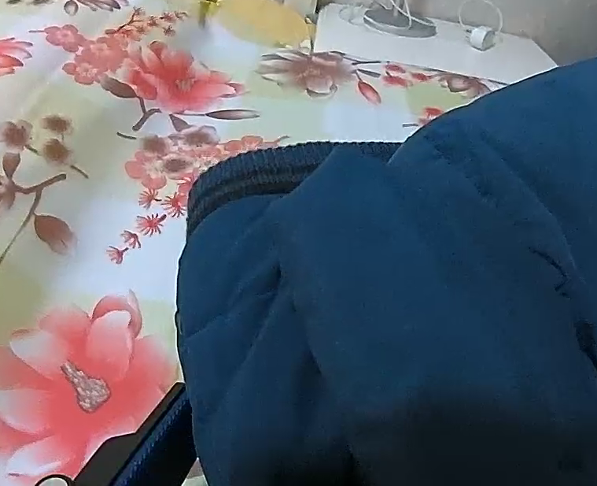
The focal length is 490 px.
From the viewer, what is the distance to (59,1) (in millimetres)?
291

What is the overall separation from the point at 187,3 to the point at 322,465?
38.2 cm

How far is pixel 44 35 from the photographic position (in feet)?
0.841

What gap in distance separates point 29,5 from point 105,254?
223 millimetres

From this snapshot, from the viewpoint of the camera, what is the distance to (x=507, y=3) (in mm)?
954

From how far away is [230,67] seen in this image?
0.330 meters

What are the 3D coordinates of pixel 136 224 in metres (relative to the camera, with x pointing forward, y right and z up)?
(0.208, -0.073, 0.008)

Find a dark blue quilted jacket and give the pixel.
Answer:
(485, 320)

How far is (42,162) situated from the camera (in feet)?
0.667

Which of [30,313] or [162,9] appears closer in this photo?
[30,313]

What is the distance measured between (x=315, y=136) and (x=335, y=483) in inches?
8.72

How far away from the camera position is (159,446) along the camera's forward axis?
0.092 m

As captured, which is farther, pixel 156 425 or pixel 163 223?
pixel 163 223

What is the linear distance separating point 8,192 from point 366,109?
22.1 cm

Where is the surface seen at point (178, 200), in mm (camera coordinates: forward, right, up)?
(223, -57, 20)

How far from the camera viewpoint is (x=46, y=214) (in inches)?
7.46

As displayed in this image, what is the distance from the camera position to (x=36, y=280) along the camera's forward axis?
17.1 cm

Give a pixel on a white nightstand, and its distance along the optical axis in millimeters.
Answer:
(446, 45), 857 millimeters

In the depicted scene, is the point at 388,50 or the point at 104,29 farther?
the point at 388,50
